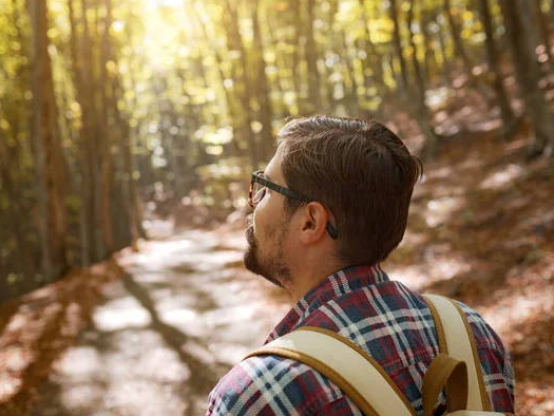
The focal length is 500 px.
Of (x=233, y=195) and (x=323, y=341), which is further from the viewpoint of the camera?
(x=233, y=195)

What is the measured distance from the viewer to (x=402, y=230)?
1566 millimetres

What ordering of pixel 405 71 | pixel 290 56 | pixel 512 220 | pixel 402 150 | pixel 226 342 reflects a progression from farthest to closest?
pixel 290 56 > pixel 405 71 > pixel 512 220 > pixel 226 342 > pixel 402 150

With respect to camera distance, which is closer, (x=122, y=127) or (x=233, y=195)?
(x=122, y=127)

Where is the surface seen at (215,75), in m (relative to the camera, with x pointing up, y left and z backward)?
(7.04, 3.25, -26.50)

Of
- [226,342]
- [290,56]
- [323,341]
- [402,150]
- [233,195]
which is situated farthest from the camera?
[233,195]

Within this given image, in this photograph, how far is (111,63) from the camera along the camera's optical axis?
61.2 ft

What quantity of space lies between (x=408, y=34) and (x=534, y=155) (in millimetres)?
5824

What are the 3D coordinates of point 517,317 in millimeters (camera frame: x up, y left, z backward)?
(-1234, -2719, -5627)

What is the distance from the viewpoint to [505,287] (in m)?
6.47

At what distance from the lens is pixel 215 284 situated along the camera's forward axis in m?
11.1

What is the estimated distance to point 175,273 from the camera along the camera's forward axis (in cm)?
1276

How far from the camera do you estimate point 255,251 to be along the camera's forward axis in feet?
5.30

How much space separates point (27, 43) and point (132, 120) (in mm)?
15287

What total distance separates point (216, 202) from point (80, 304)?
27.6 metres

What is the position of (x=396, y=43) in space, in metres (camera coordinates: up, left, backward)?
(4.76, -3.46, -14.42)

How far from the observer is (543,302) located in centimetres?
570

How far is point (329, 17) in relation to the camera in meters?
23.3

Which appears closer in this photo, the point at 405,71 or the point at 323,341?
the point at 323,341

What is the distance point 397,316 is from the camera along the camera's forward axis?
4.22ft

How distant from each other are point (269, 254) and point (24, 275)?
64.8ft

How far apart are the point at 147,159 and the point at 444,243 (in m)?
52.7

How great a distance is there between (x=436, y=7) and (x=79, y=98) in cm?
1647
